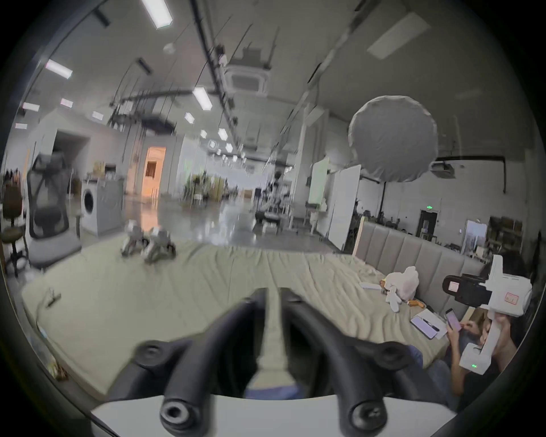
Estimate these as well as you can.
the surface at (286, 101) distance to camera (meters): 5.50
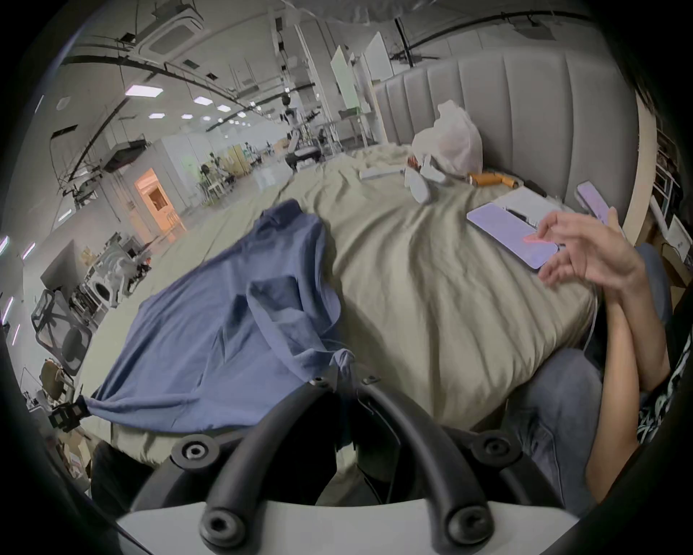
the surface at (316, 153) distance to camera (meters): 3.41
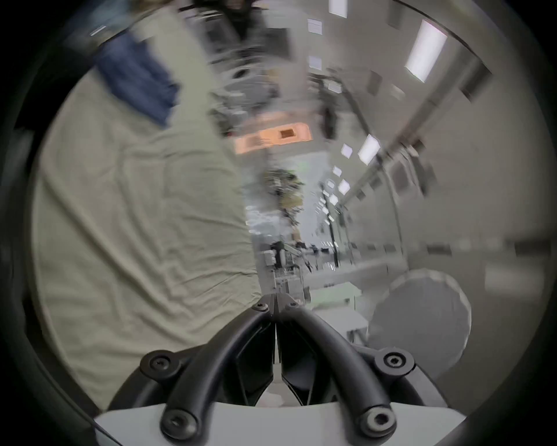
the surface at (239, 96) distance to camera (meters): 0.86
